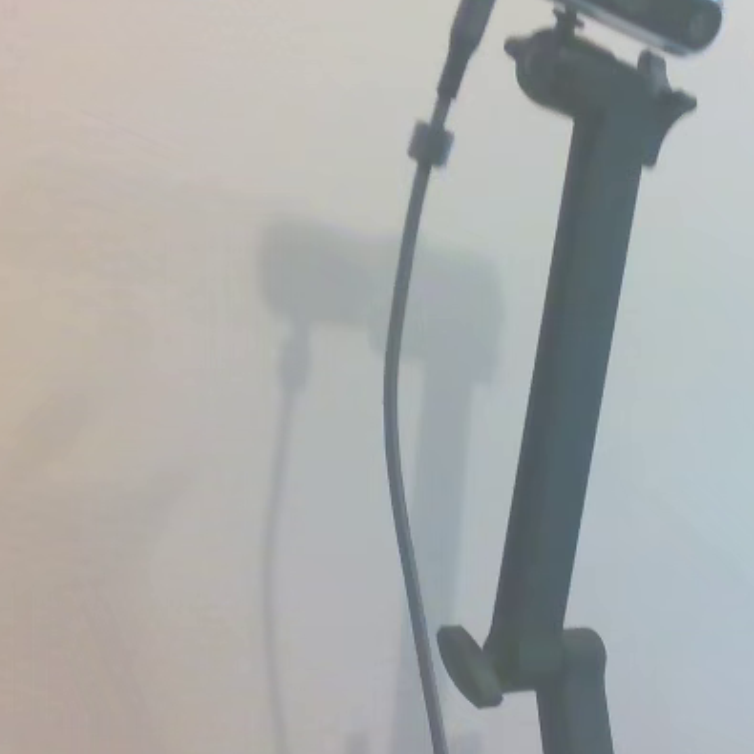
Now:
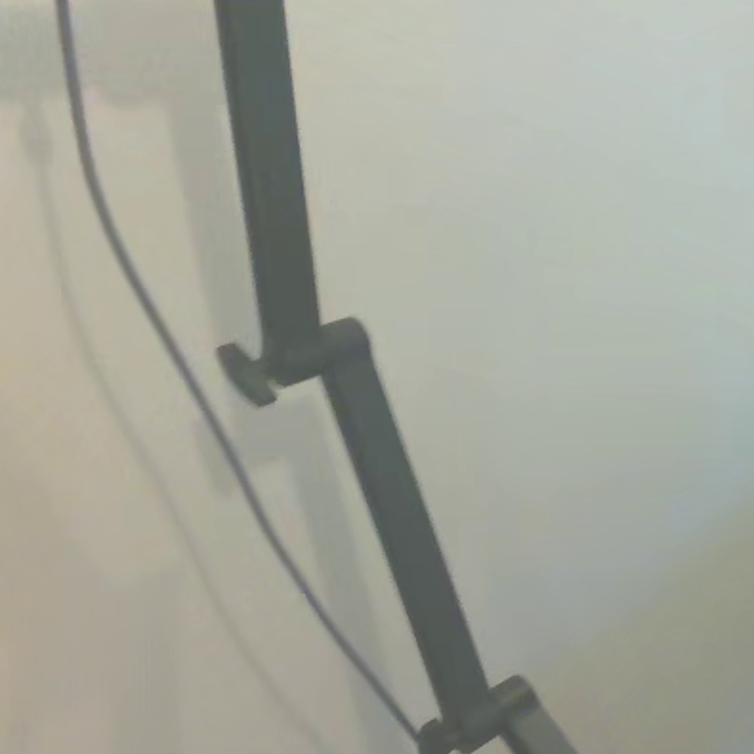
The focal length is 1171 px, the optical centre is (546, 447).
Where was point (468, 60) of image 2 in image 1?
[703, 410]
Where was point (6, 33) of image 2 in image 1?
[300, 252]
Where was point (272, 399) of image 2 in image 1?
[495, 702]
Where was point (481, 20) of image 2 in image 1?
[721, 376]
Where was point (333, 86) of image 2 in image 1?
hidden
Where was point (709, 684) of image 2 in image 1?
out of view
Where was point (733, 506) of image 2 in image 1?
out of view
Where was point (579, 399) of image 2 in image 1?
out of view
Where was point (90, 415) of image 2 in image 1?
[244, 693]
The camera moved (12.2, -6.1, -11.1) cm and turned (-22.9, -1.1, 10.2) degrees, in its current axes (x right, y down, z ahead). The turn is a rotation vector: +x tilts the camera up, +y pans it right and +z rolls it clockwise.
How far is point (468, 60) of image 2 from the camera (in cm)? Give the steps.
Match in image 1: (703, 410)
Lens distortion: small
Without the rotation = (703, 410) rotated by (22.9, 1.1, -10.2) degrees = (689, -124)
Parallax in x = 689 - 468 = 221 px
Pixels from centre = 689 - 546 = 143 px
Depth = (focal length * move right - pixels from centre * move ahead) / parallax = (1171 * 12.2 - 143 * (-11.1)) / 221 = (14286.2 - (-1587.3)) / 221 = 15873.5 / 221 = 71.8 cm
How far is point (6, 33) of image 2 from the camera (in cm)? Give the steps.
Match in image 1: (300, 252)
Lens distortion: small
Without the rotation = (300, 252) rotated by (22.9, 1.1, -10.2) degrees = (205, -233)
Parallax in y = -233 - 33 = -266 px
Pixels from centre = -233 - 447 = -680 px
Depth = (focal length * move down - pixels from centre * move ahead) / parallax = (1171 * (-6.1) - (-680) * (-11.1)) / (-266) = (-7143.1 - 7548) / (-266) = -14691.1 / (-266) = 55.2 cm
